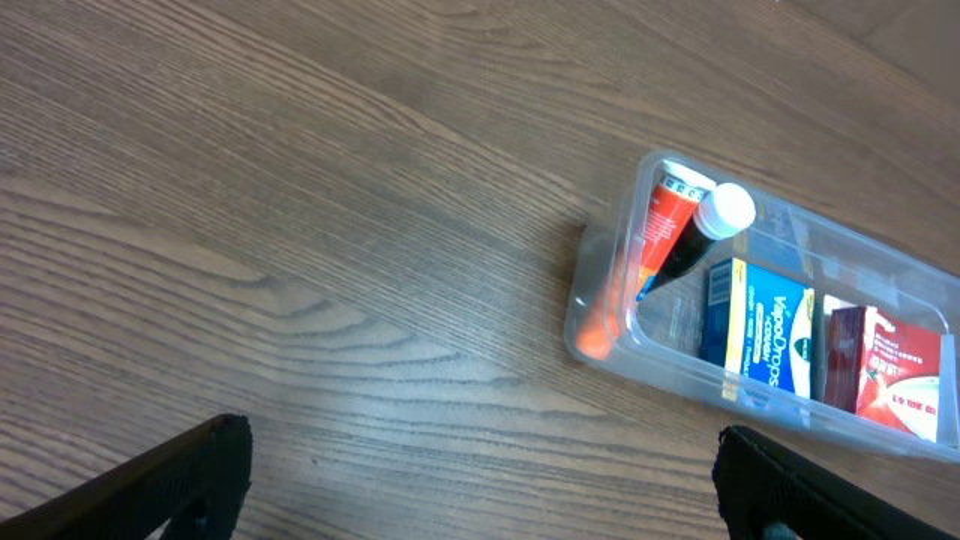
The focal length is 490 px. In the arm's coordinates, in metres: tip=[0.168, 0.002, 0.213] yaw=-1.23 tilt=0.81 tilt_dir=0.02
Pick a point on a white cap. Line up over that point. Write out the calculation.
White cap: pixel (725, 215)
Spot straight below the gripper: (363, 428)
Error right in the image ~ 0.190 m
Error up in the image ~ 0.124 m
Image right, in the arm's axes = (cos(yaw), sin(yaw)) = (cos(-1.23), sin(-1.23)) = (0.334, -0.942)
Image up, in the arm's axes = (-sin(yaw), cos(yaw)) = (0.942, 0.334)
Move = error right * image right + error up * image up = 0.190 * (0.334, -0.942) + 0.124 * (0.942, 0.334) = (0.180, -0.138) m
Goal = tip + move = (0.168, 0.002) + (0.180, -0.138) = (0.348, -0.136) m
Length of the move = sqrt(0.180**2 + (-0.138)**2) = 0.227 m
Lined up before the move (within 0.02 m)? 0.227 >= 0.02, so no
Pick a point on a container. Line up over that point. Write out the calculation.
Container: pixel (795, 242)
Spot straight below the gripper: (363, 428)
Error right in the image ~ 0.292 m
Error up in the image ~ 0.133 m
Image right, in the arm's axes = (cos(yaw), sin(yaw)) = (cos(-1.23), sin(-1.23)) = (0.334, -0.942)
Image up, in the arm's axes = (-sin(yaw), cos(yaw)) = (0.942, 0.334)
Move = error right * image right + error up * image up = 0.292 * (0.334, -0.942) + 0.133 * (0.942, 0.334) = (0.223, -0.231) m
Goal = tip + move = (0.168, 0.002) + (0.223, -0.231) = (0.391, -0.229) m
Length of the move = sqrt(0.223**2 + (-0.231)**2) = 0.321 m
Lined up before the move (within 0.02 m)? 0.321 >= 0.02, so no
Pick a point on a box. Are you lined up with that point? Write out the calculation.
Box: pixel (758, 327)
Spot straight below the gripper: (363, 428)
Error right in the image ~ 0.286 m
Error up in the image ~ 0.076 m
Image right, in the arm's axes = (cos(yaw), sin(yaw)) = (cos(-1.23), sin(-1.23)) = (0.334, -0.942)
Image up, in the arm's axes = (-sin(yaw), cos(yaw)) = (0.942, 0.334)
Move = error right * image right + error up * image up = 0.286 * (0.334, -0.942) + 0.076 * (0.942, 0.334) = (0.167, -0.244) m
Goal = tip + move = (0.168, 0.002) + (0.167, -0.244) = (0.335, -0.242) m
Length of the move = sqrt(0.167**2 + (-0.244)**2) = 0.296 m
Lined up (within 0.02 m)? 0.296 >= 0.02, so no
